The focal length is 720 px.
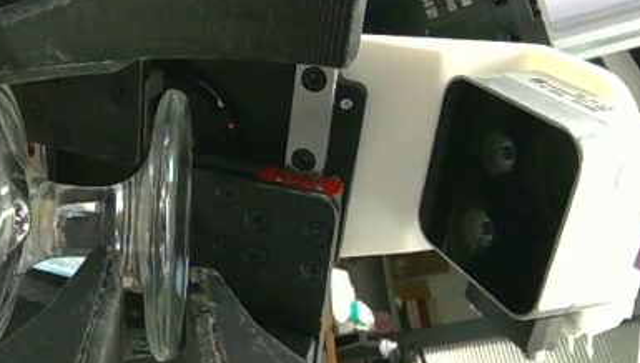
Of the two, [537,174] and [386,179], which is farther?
[386,179]

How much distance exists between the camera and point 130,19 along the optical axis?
13.0cm

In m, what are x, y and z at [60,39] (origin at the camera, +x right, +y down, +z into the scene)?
(-0.047, -0.026, 0.125)

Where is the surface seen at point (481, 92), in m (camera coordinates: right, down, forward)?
(0.033, -0.019, 0.163)

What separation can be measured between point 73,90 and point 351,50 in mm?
70

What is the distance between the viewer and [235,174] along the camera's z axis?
0.17 meters

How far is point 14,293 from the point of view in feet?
0.48

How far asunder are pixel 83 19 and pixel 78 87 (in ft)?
0.15

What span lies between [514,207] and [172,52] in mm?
77

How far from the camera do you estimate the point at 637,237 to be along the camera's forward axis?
6.23 inches

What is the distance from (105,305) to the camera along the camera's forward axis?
0.11m

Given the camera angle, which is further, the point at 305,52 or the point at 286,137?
the point at 286,137

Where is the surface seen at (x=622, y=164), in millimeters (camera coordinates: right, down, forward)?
(55, -3, 147)

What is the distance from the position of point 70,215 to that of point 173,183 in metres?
0.02

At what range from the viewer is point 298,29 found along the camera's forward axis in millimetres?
139

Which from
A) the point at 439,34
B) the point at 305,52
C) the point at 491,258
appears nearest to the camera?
the point at 305,52

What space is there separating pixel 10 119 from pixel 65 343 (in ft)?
0.26

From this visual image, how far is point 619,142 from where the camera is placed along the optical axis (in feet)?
0.48

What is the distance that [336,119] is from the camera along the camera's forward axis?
0.17 meters

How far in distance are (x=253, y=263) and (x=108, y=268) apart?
57 mm

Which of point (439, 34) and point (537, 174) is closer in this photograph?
point (537, 174)

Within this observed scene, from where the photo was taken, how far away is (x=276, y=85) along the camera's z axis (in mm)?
172

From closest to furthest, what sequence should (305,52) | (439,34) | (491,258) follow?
(305,52) → (491,258) → (439,34)
